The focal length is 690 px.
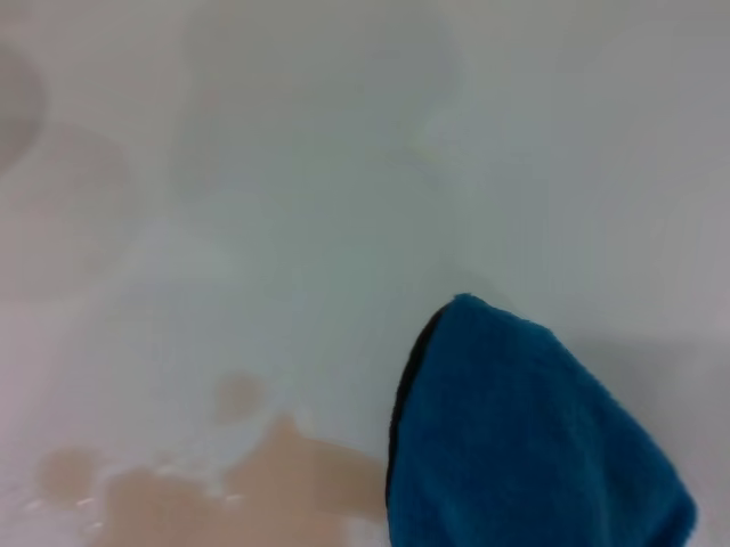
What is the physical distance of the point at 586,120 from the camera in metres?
0.265

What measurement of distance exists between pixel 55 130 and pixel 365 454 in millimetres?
154

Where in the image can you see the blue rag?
(519, 438)

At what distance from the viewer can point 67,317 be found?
9.10 inches

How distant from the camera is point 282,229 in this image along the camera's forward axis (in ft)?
0.802

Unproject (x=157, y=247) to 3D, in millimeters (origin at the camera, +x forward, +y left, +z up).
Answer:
(238, 74, 9)

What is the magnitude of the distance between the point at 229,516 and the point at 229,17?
0.175m

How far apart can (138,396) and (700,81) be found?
0.788ft

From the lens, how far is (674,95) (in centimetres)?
27.1

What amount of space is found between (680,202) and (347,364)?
14.1 centimetres

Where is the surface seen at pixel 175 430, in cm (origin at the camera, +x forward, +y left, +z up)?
(22.9, 6.5, -5.1)

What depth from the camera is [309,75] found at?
10.00 inches

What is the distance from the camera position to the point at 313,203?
0.247 m

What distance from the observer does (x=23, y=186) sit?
0.235 metres

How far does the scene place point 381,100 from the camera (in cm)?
25.6

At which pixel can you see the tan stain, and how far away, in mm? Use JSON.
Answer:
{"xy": [245, 484], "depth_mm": 228}
